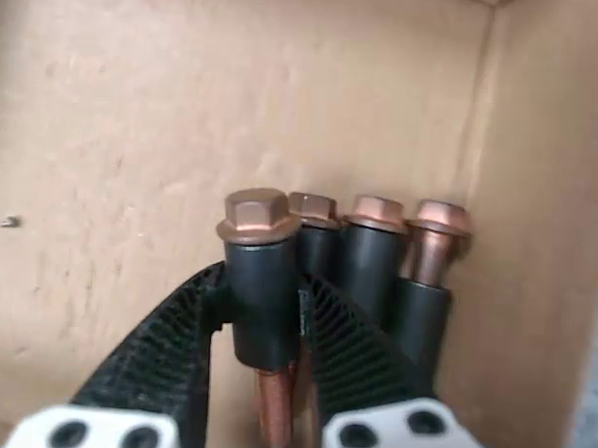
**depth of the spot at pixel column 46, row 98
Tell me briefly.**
13.8 centimetres.

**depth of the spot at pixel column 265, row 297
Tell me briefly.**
11.3 centimetres.

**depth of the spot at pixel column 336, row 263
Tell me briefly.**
13.3 centimetres.

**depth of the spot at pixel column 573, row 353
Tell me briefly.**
9.4 centimetres.

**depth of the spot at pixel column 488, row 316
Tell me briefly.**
12.2 centimetres.

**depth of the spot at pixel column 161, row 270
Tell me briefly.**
14.0 centimetres.

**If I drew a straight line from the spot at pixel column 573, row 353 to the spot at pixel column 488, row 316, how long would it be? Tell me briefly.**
Roughly 2.9 centimetres.

